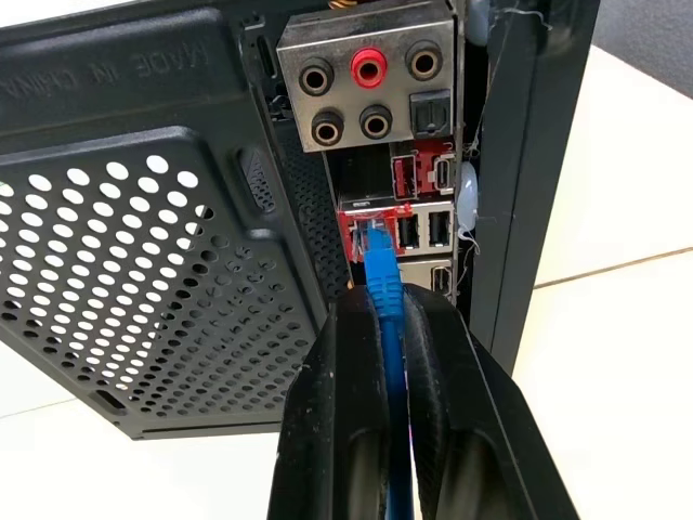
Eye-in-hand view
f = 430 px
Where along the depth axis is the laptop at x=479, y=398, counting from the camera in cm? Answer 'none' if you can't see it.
none
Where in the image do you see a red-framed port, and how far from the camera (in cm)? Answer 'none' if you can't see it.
x=352, y=230, 12.1 cm
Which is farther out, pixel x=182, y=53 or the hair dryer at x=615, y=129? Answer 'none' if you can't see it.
none
